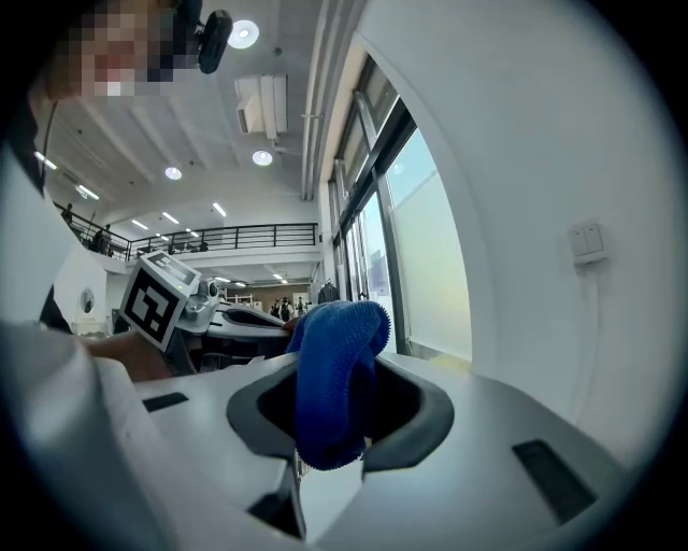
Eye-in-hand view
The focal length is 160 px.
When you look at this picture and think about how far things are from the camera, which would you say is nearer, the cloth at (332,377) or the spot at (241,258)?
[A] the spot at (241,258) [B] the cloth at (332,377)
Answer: [B] the cloth at (332,377)
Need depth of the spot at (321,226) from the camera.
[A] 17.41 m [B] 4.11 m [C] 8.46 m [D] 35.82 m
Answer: [B] 4.11 m
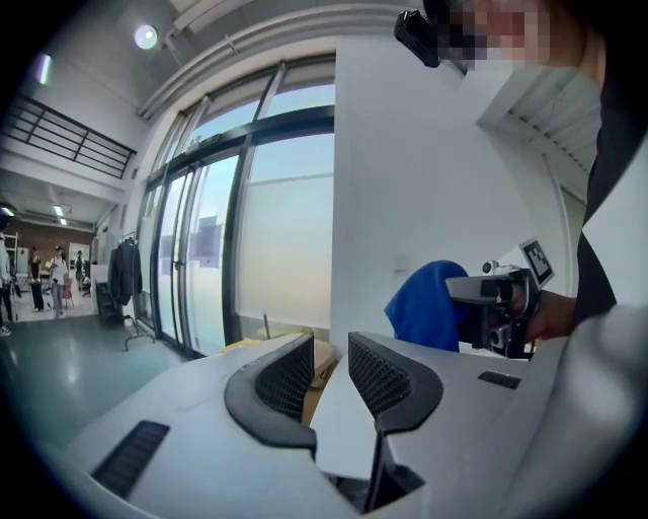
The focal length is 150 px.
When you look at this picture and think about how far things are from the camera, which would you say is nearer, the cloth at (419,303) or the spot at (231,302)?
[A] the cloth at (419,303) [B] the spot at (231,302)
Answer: [A] the cloth at (419,303)
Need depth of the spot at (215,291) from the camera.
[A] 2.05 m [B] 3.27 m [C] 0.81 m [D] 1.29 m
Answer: [D] 1.29 m
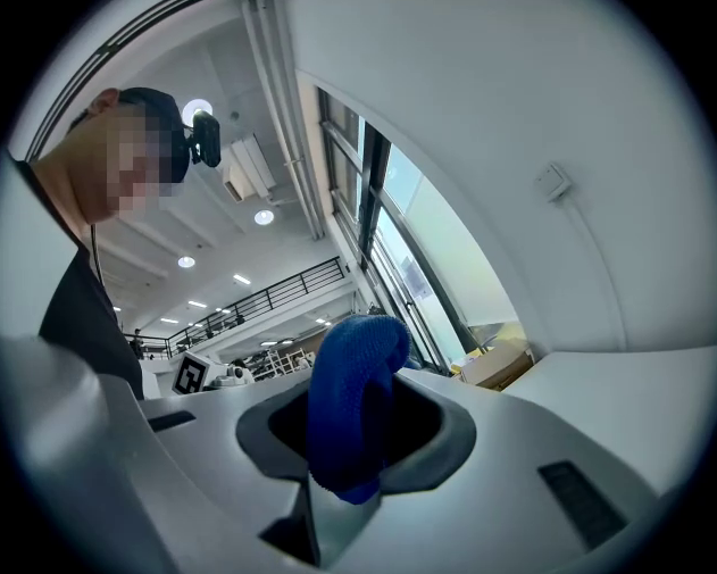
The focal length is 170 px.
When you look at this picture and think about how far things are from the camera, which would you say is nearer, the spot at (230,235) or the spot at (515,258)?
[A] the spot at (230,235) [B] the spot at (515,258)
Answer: [B] the spot at (515,258)
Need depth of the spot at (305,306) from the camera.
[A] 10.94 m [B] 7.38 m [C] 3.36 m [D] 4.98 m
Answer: [D] 4.98 m
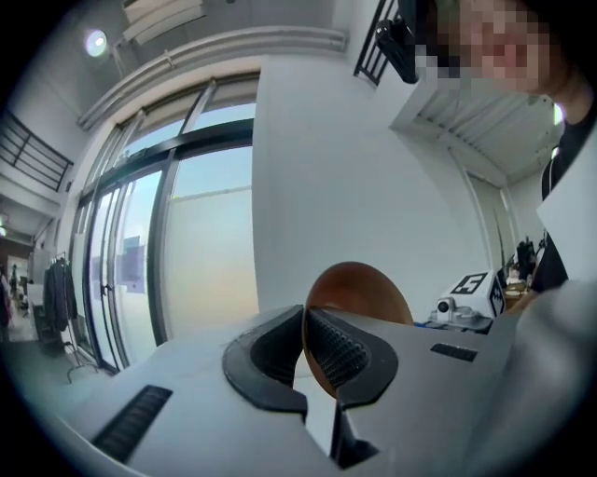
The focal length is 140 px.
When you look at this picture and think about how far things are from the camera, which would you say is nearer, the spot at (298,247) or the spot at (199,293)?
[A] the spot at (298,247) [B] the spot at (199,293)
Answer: [A] the spot at (298,247)
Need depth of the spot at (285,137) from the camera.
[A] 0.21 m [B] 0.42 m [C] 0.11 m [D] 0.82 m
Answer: [D] 0.82 m
